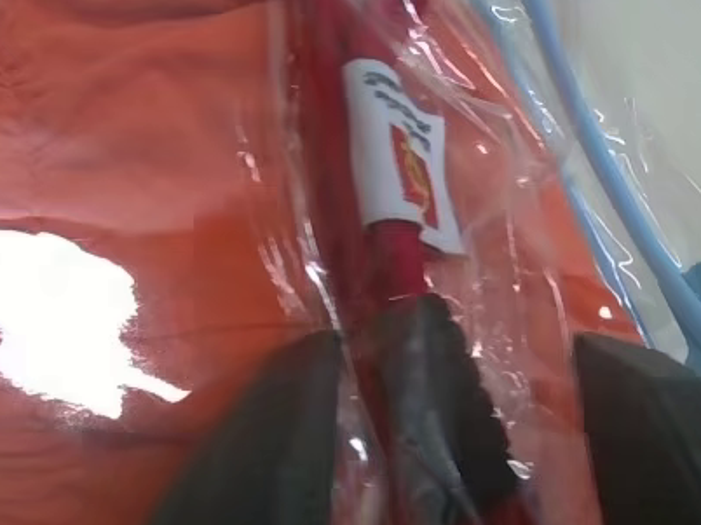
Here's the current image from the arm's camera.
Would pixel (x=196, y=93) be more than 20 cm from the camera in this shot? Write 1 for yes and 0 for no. 0
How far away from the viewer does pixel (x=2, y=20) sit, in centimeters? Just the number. 11.2
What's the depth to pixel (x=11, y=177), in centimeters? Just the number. 9.6
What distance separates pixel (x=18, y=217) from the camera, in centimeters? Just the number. 9.7
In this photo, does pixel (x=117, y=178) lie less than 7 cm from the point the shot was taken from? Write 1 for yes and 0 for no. 0
